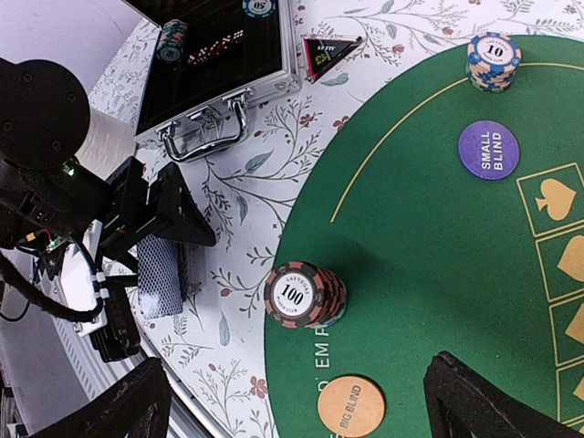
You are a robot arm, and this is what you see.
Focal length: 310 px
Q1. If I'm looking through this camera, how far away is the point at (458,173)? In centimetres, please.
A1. approx. 19.9 cm

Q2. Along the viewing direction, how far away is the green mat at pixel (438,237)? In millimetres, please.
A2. approx. 196 mm

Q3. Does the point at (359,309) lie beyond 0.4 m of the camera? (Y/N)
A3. N

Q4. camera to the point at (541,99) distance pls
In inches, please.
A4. approx. 7.0 in

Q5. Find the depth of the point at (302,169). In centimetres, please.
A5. approx. 25.7 cm

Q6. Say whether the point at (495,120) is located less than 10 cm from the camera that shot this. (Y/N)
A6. N

